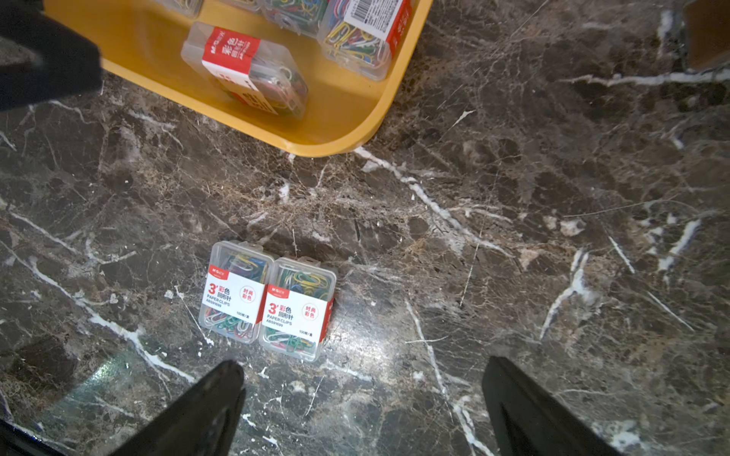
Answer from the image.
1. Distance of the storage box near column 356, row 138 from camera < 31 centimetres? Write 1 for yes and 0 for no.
1
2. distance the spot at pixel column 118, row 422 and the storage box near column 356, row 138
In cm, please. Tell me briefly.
Around 36.8 centimetres.
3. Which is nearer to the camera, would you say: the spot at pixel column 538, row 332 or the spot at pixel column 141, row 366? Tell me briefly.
The spot at pixel column 538, row 332.
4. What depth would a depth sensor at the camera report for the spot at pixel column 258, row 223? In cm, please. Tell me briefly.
Close to 22.2 centimetres.
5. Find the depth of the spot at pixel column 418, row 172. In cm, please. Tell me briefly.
19.9 centimetres or so.
